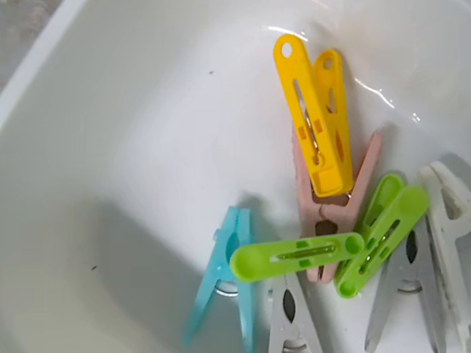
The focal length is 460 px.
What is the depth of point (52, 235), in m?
0.173
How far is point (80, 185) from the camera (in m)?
0.179
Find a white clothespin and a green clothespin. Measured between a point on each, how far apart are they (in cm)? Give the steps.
White clothespin: at (459, 217), depth ≈ 18.2 cm
Green clothespin: at (272, 259), depth ≈ 16.3 cm
Gap in the image plane ≈ 7.5 cm
Depth gap = 18.2 - 16.3 = 1.9 cm
Distance = √(gap in the image plane² + depth gap²) = √(7.5² + 1.9²) = 7.7 cm
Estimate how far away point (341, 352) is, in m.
0.187
